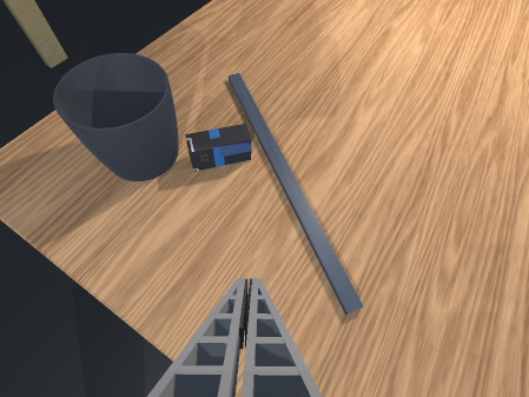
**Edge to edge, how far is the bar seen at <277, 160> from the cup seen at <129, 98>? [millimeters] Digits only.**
78

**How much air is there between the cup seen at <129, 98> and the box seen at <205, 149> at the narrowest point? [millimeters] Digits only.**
8

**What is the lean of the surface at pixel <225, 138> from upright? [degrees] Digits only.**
88

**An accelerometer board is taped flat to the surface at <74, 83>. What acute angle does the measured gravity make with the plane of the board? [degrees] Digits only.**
1

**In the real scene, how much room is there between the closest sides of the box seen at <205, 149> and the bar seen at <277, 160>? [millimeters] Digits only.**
14

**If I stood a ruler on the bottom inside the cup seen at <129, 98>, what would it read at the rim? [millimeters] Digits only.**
82

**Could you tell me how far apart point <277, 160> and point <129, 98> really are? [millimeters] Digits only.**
156

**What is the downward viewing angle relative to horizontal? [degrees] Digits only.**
63

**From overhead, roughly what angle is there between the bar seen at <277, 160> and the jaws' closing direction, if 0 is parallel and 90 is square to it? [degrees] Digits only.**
67

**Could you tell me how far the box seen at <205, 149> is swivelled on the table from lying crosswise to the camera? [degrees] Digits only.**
16

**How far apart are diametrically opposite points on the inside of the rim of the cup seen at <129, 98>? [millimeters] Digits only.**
81

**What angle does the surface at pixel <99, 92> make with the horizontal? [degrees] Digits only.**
86

